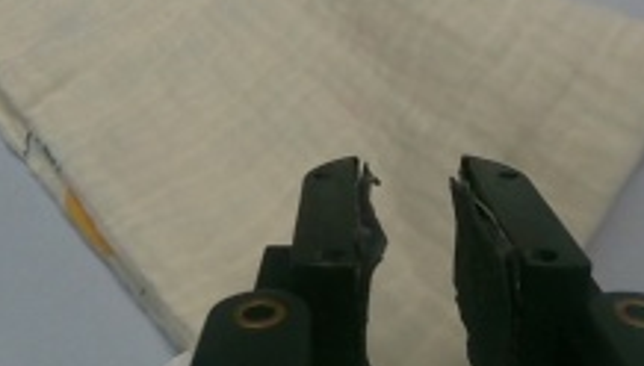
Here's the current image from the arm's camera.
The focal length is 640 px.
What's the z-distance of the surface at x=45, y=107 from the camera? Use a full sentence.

The surface at x=45, y=107 has a depth from the camera of 20.8 cm.

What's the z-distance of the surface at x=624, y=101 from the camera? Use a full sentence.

The surface at x=624, y=101 has a depth from the camera of 15.7 cm.

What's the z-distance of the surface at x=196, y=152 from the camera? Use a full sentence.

The surface at x=196, y=152 has a depth from the camera of 18.5 cm.

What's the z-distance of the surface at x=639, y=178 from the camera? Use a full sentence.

The surface at x=639, y=178 has a depth from the camera of 15.3 cm.

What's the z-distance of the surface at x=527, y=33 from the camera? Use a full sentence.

The surface at x=527, y=33 has a depth from the camera of 17.6 cm.

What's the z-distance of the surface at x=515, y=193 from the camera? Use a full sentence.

The surface at x=515, y=193 has a depth from the camera of 9.0 cm.

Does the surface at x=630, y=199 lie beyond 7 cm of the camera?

Yes

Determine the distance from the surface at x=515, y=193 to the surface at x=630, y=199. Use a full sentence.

As the crow flies, the surface at x=515, y=193 to the surface at x=630, y=199 is 7.7 cm.

